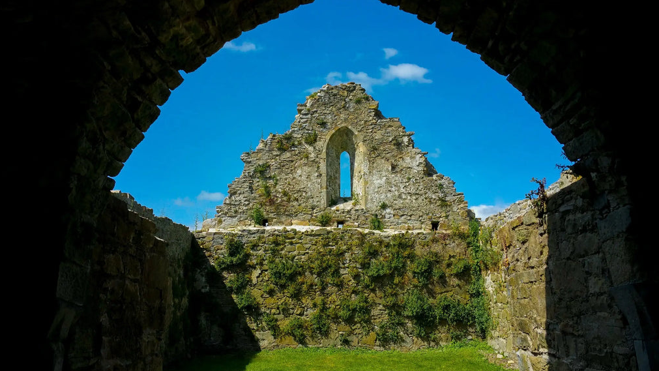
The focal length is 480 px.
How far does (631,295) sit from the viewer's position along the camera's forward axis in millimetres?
4126

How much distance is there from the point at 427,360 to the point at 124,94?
8848 mm

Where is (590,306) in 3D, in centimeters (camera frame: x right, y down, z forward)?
(319, 148, 591)

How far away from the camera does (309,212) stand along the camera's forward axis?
16.3 metres

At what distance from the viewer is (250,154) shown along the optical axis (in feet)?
54.0

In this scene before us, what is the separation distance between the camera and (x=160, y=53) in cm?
420

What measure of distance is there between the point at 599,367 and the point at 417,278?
22.6 feet

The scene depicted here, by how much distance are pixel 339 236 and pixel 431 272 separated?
2.58 metres

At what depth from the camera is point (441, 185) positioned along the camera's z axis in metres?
16.2

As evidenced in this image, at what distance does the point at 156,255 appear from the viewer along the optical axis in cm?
571

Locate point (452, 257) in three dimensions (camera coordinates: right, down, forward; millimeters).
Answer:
(3252, 1893, 12709)

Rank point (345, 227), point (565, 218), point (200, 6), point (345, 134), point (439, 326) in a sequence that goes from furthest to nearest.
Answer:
point (345, 134) > point (345, 227) > point (439, 326) > point (565, 218) > point (200, 6)

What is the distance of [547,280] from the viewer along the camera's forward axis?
23.4 feet

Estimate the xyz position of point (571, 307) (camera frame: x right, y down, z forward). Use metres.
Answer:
(3.21, 1.61, 6.38)

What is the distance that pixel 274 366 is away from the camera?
10.2m

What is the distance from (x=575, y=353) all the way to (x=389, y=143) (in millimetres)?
11325

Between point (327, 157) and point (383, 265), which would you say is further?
point (327, 157)

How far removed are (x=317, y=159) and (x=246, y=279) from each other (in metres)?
5.62

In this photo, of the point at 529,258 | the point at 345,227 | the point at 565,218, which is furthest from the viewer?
the point at 345,227

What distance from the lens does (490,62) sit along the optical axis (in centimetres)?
481

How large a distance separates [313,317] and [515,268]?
213 inches

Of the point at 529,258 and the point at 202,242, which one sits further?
the point at 202,242
